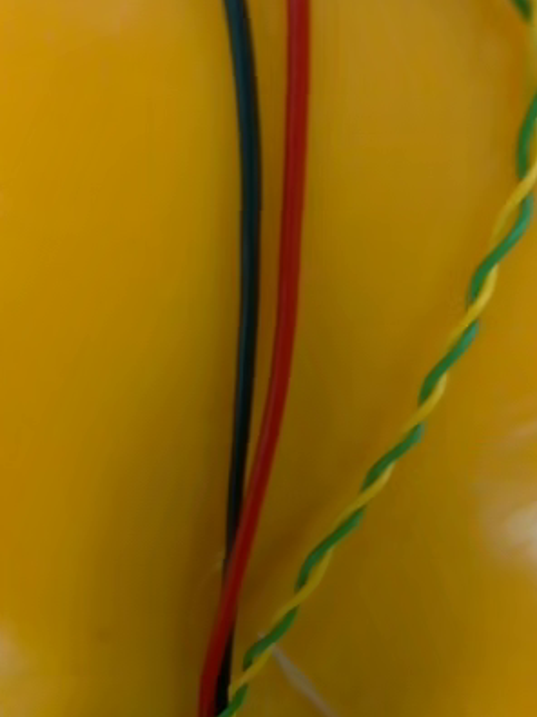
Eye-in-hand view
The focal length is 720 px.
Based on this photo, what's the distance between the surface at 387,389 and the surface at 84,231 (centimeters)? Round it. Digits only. 3
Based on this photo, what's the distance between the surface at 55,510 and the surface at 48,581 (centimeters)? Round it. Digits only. 1
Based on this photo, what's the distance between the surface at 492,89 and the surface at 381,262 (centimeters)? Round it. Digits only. 2
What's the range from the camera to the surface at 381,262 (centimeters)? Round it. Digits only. 7
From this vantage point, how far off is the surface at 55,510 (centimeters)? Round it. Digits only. 8
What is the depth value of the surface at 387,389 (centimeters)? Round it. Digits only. 8
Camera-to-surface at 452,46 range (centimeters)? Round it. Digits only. 7
